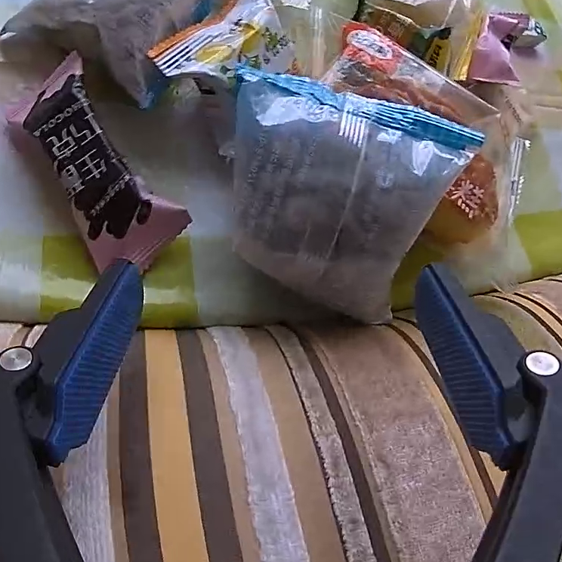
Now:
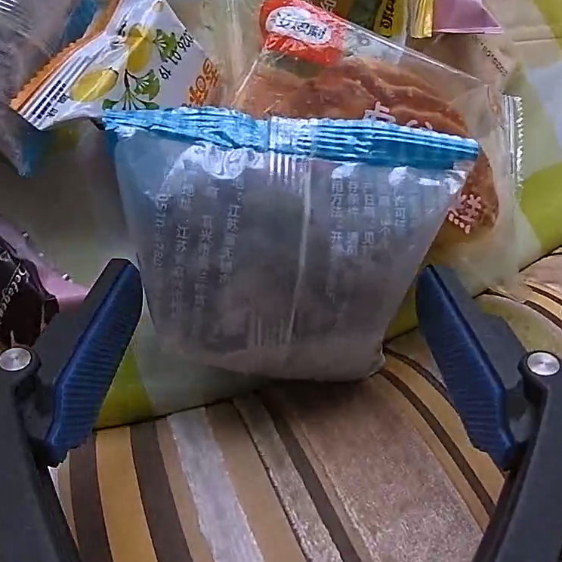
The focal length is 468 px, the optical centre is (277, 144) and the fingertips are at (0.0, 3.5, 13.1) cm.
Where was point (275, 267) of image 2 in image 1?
[333, 191]
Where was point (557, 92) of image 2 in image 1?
out of view
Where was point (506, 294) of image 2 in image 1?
[502, 296]
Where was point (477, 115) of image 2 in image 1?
[492, 150]
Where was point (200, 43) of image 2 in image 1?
[293, 46]
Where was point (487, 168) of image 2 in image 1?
[492, 179]
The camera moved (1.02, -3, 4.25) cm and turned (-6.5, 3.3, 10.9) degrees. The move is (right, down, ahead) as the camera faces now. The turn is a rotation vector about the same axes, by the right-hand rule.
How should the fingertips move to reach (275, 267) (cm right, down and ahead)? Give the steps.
In image 1: (333, 191)
Lens distortion: small
Corrected for the turn = (333, 191) rotated by (6.5, -3.3, -10.9) degrees = (309, 129)
Shift in y = 129 − 267 = -138 px
Pixels from centre = 129 − 144 = -15 px
Depth = (focal length × move down − pixels from centre × move ahead) ÷ shift = (468 × (-3) − (-15) × 4.25) ÷ (-138) = (-1404 − (-63.75)) ÷ (-138) = -1340.25 ÷ (-138) = 9.7 cm
Right of the camera = (x − centre x) × depth ÷ focal length = (275 − 277) × 9.7 ÷ 468 = 0.0 cm
Down from the camera = (y − centre y) × depth ÷ focal length = (267 − 144) × 9.7 ÷ 468 = 2.5 cm
From the fingertips = (right, down, depth) − fingertips = (0.0, 2.5, 9.7) − (0.0, 3.5, 13.1) = (0.0, -1.0, -3.4) cm
Between the fingers? maybe
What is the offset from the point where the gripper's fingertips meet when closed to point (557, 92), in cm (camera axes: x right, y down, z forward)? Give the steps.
In image 1: out of view, so can't triangulate
Estimated depth ≈ 23.8 cm
Right of the camera ≈ 16.5 cm
Down from the camera ≈ -3.1 cm
From the fingertips = (right, down, depth) − fingertips = (16.5, -3.1, 23.8) − (0.0, 3.5, 13.1) = (16.5, -6.6, 10.7) cm
Between the fingers? no
